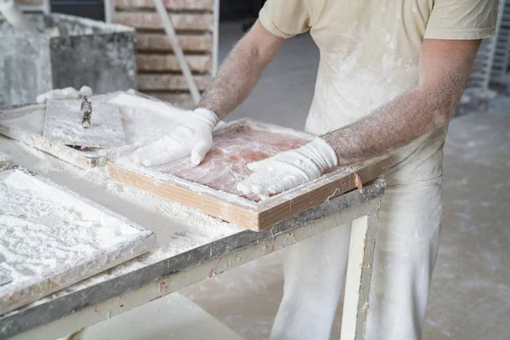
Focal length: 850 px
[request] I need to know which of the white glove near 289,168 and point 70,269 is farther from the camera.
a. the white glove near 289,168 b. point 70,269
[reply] a.
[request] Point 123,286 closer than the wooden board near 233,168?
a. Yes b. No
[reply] a.
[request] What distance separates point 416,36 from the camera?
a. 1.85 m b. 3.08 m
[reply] a.
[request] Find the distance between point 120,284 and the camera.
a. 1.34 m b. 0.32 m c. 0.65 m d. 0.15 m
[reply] a.
